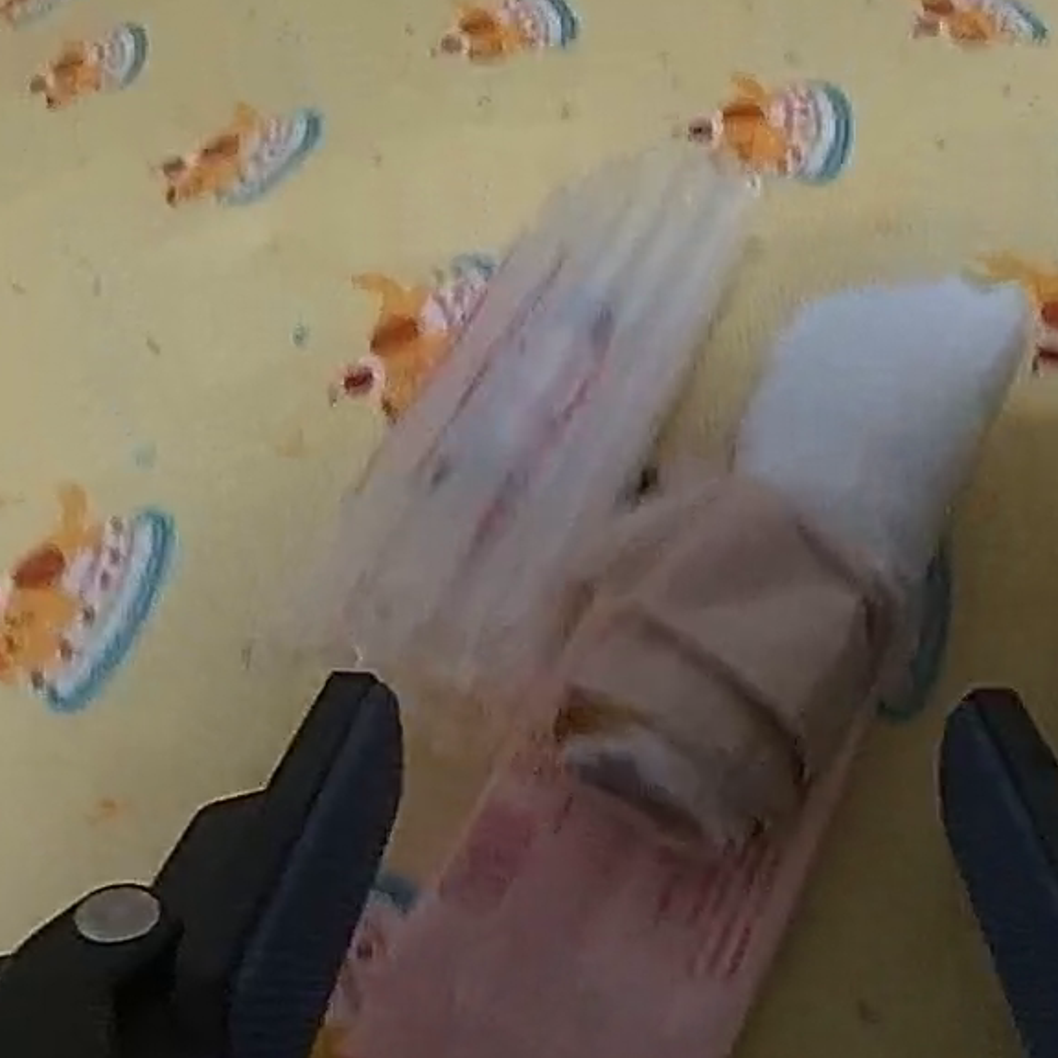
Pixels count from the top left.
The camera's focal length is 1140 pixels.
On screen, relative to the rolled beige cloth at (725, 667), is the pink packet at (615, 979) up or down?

Down.

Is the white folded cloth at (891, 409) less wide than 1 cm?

No.

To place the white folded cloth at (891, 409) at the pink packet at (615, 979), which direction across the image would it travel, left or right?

Left.

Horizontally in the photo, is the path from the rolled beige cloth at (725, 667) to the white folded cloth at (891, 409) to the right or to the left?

Right.

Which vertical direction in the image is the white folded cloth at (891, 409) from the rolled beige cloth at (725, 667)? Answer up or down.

Up.

